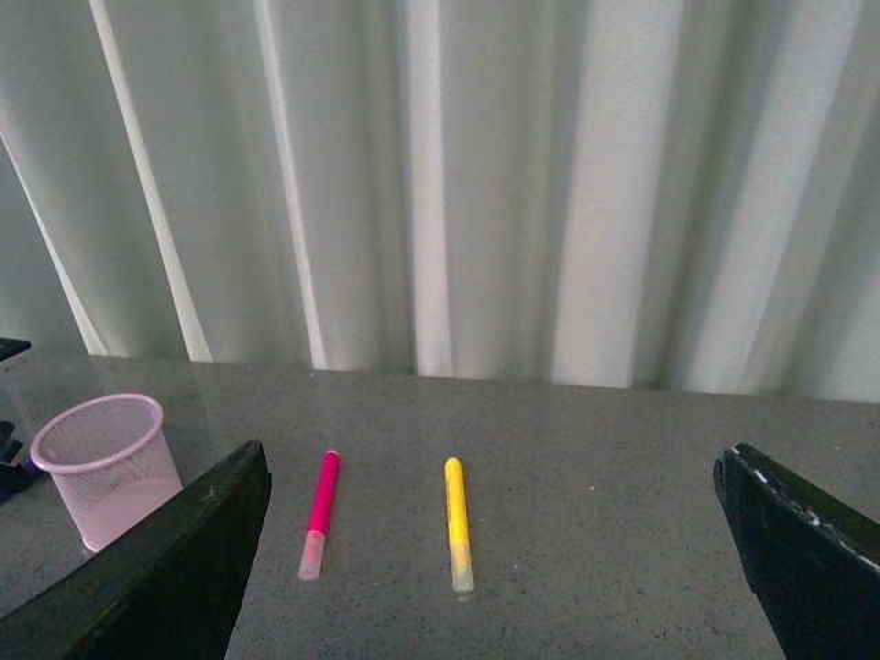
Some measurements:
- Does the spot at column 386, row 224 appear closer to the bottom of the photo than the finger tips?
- no
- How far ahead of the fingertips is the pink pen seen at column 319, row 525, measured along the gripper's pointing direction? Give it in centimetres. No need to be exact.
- 23 centimetres
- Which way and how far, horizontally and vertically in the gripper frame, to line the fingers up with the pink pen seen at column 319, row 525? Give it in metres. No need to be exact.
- left 0.11 metres / down 0.29 metres
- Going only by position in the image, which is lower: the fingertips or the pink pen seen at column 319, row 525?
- the pink pen seen at column 319, row 525
